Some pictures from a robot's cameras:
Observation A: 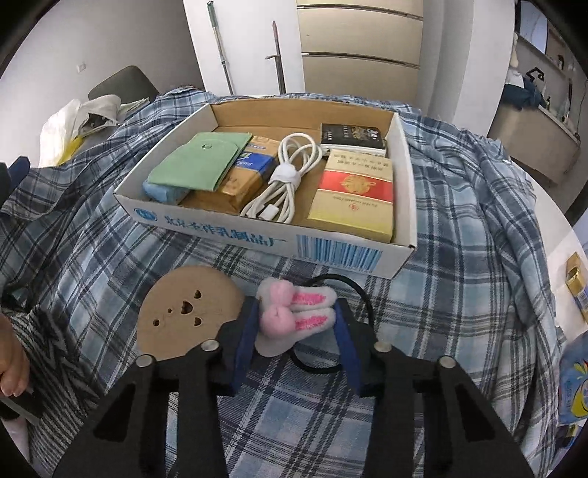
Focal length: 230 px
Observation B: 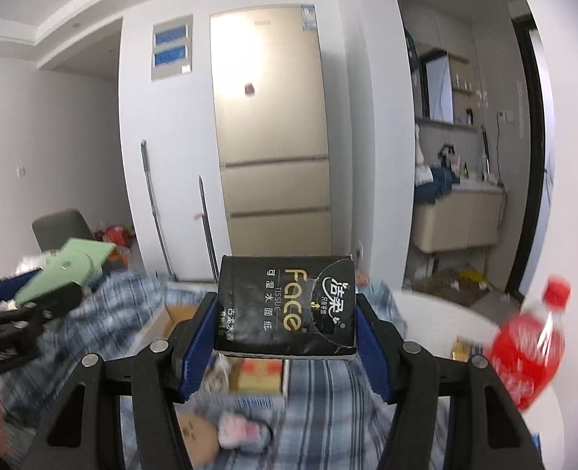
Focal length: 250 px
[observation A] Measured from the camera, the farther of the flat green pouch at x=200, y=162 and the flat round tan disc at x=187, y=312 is the flat green pouch.
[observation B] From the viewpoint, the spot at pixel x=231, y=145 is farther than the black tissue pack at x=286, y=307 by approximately one hundred centimetres.
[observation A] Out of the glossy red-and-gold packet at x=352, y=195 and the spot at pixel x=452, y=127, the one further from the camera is the spot at pixel x=452, y=127.
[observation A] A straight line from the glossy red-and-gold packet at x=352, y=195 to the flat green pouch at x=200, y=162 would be thirteen centimetres long.
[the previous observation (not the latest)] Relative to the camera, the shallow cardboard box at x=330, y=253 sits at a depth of thirteen centimetres.
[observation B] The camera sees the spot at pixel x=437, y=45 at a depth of one hundred twenty-seven centimetres.
